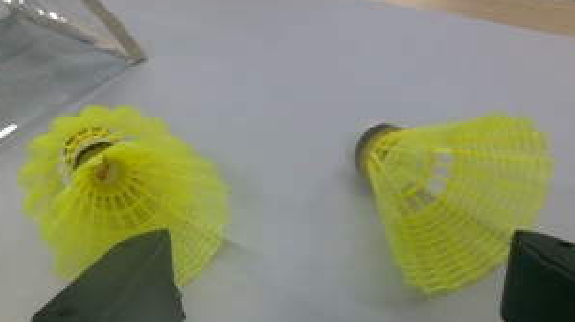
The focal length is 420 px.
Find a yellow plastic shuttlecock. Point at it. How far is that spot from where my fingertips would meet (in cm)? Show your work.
Where the fingertips would meet: pixel (333, 248), depth ≈ 11.2 cm
Yellow plastic shuttlecock: pixel (457, 173), depth ≈ 16.9 cm
Ahead = object depth − fingertip depth = 16.9 − 11.2 = 5.7 cm
Right of the fingertips ≈ 5.5 cm
Down from the fingertips ≈ -2.7 cm
Distance = √(ahead² + right² + down²) = √(5.7² + 5.5² + (-2.7)²) = 8.4 cm
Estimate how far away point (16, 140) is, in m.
0.254
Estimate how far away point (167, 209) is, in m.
0.185
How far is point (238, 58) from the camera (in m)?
0.286
